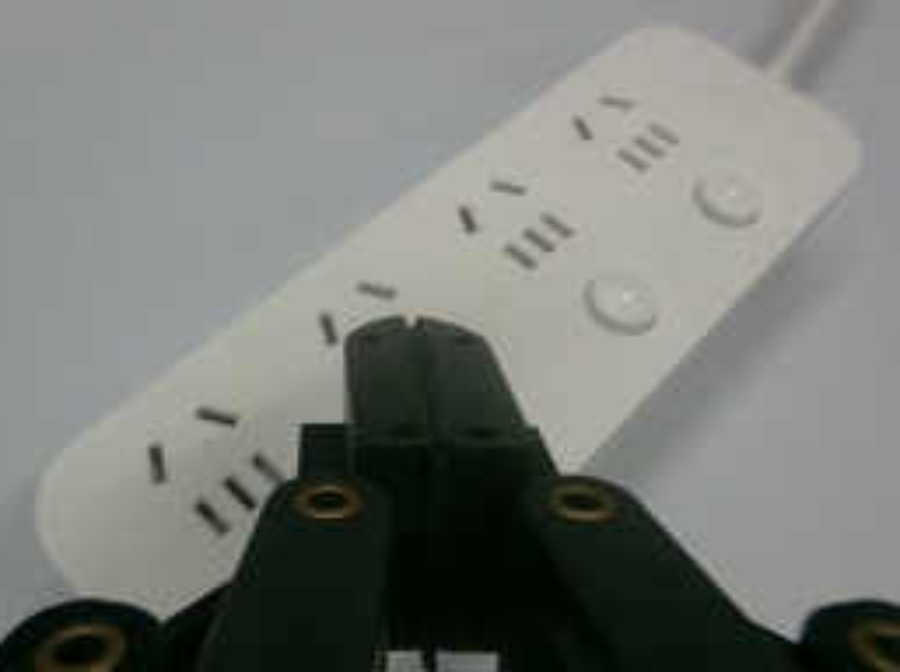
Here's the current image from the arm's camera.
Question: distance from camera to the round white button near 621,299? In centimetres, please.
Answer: Around 15.8 centimetres

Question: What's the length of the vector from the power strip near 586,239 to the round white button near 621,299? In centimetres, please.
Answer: Around 1.8 centimetres

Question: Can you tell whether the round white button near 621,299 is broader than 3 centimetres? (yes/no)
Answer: No

